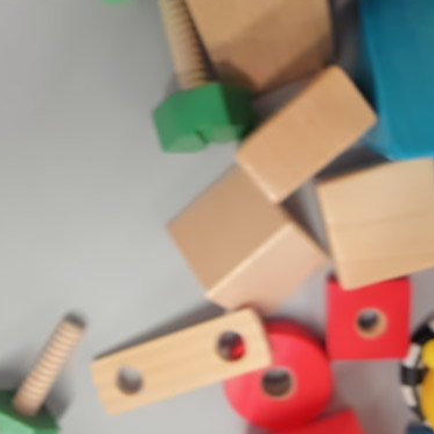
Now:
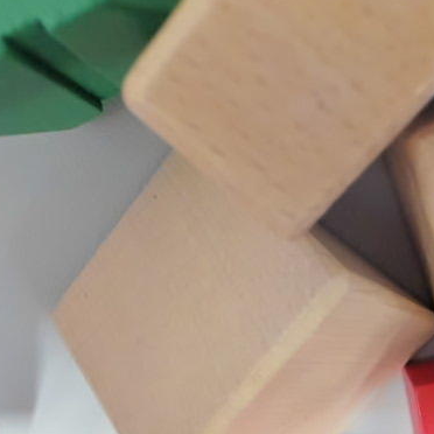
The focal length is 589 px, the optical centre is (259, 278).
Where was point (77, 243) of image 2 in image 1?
[185, 198]
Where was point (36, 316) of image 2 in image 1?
[160, 227]
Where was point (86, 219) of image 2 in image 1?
[191, 189]
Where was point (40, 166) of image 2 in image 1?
[177, 164]
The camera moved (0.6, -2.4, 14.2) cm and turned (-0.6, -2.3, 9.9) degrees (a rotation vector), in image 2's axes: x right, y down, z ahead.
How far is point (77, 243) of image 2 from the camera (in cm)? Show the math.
In image 1: (185, 198)
Lens distortion: small
Without the rotation = (185, 198) rotated by (0.6, 2.3, -9.9) degrees = (196, 204)
Shift in x = 196 - 77 = 119 px
Pixels from centre = 196 - 259 = -63 px
Depth = (focal length * move right - pixels from centre * move ahead) / shift = (589 * 0.6 - (-63) * 14.2) / 119 = (353.4 - (-894.6)) / 119 = 1248 / 119 = 10.5 cm
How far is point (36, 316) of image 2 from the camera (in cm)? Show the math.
In image 1: (160, 227)
Lens distortion: small
Without the rotation = (160, 227) rotated by (0.6, 2.3, -9.9) degrees = (176, 237)
Shift in x = 176 - 36 = 140 px
Pixels from centre = 176 - 259 = -83 px
Depth = (focal length * move right - pixels from centre * move ahead) / shift = (589 * 0.6 - (-83) * 14.2) / 140 = (353.4 - (-1178.6)) / 140 = 1532 / 140 = 10.9 cm
